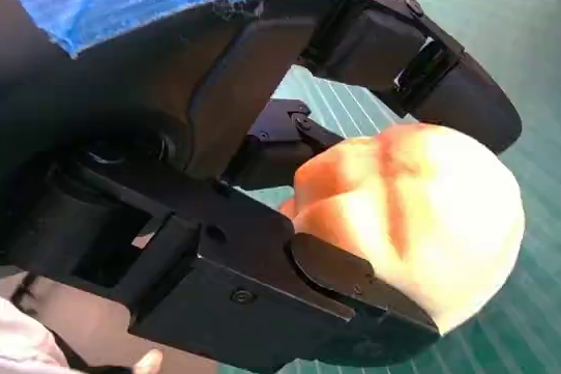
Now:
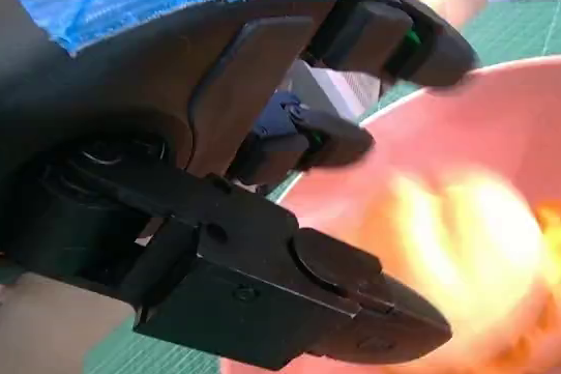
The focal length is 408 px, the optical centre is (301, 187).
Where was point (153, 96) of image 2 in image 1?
on the gripper
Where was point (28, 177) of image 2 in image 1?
on the gripper
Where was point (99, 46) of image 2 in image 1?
on the gripper
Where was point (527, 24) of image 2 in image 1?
out of view
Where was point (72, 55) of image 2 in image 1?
on the gripper
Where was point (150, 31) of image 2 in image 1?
on the gripper
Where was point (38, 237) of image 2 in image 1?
on the gripper
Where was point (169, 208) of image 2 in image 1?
on the gripper
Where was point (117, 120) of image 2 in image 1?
on the gripper
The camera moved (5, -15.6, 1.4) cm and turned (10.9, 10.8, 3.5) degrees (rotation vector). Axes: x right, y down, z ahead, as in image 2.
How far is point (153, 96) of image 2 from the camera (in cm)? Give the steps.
Match in image 1: it moves with the camera, so can't triangulate
Depth ≈ 7.3 cm
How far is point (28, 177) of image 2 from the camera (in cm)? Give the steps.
Match in image 1: it moves with the camera, so can't triangulate
Depth ≈ 6.6 cm
